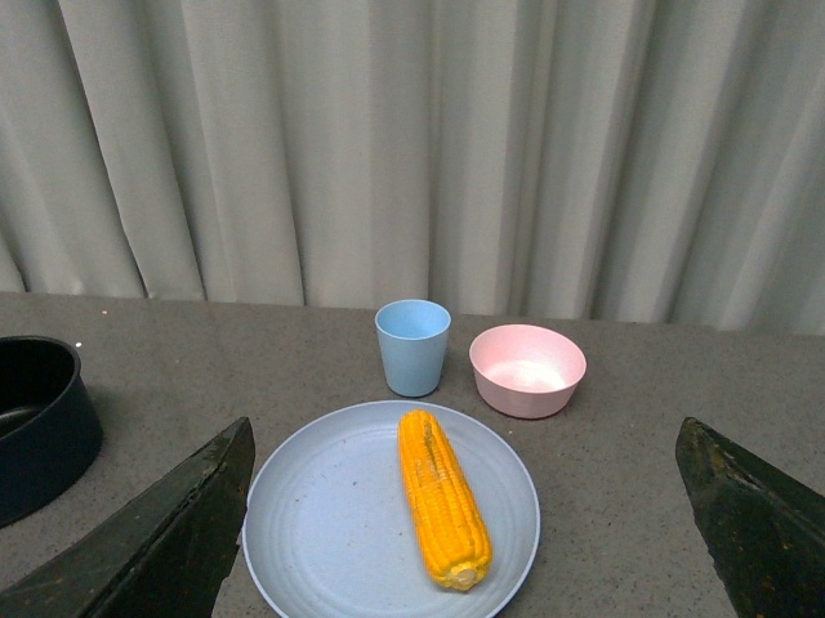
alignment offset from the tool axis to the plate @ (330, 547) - 71 millimetres left / 280 millimetres down
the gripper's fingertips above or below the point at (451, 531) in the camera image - above
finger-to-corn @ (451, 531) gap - 277 millimetres
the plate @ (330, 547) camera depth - 391 millimetres
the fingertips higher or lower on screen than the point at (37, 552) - higher
